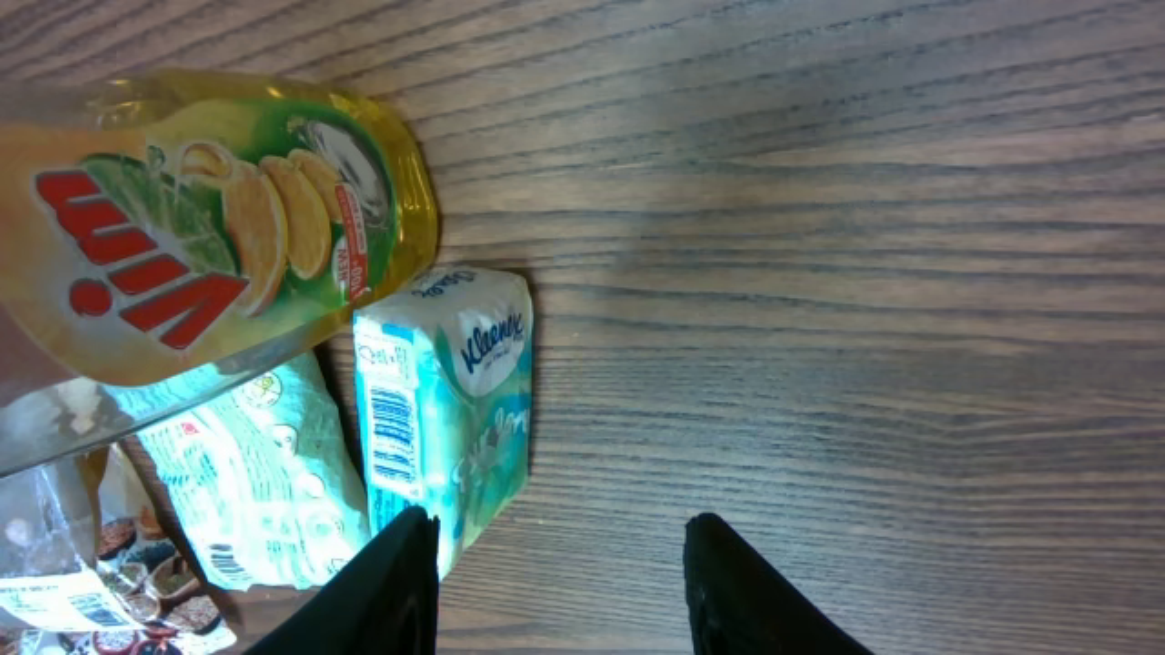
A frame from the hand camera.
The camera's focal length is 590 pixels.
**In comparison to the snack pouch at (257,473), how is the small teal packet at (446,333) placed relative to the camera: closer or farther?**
closer

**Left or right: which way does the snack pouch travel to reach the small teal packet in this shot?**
right

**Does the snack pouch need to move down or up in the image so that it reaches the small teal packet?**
up

